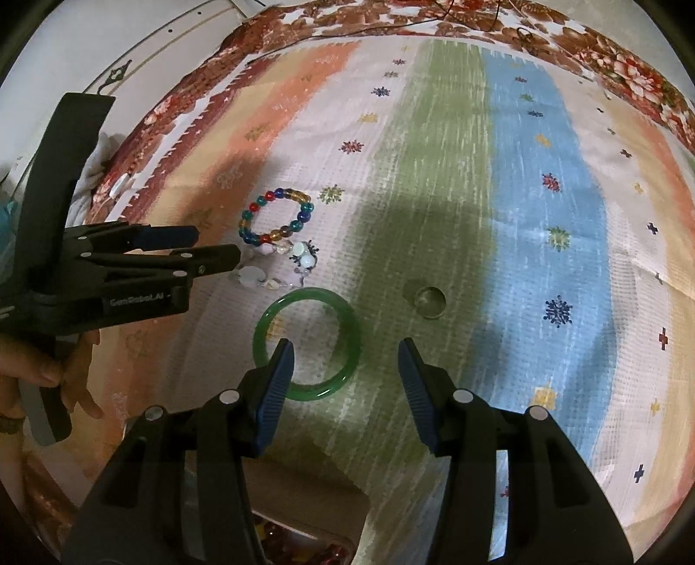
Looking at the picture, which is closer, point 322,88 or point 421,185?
point 421,185

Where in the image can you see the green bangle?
(306, 343)

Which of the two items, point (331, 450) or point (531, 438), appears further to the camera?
point (331, 450)

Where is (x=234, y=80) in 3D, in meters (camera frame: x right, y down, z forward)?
(-0.237, -0.420, 0.403)

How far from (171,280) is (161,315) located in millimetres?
17

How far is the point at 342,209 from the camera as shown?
0.679 ft

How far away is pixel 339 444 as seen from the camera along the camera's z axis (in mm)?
142

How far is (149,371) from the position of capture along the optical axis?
0.18m

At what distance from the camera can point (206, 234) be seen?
9.00 inches

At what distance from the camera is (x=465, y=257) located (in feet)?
0.56

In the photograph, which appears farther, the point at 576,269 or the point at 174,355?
the point at 174,355

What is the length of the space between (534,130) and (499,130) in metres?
0.05

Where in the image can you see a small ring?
[429, 300]

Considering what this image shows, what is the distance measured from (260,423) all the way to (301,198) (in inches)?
7.56

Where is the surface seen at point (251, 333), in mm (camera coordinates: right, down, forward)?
(-69, 38, 181)

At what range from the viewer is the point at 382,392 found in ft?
0.49

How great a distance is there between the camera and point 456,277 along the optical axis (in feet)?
0.55

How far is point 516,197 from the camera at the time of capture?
6.98 inches

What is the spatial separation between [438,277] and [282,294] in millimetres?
109
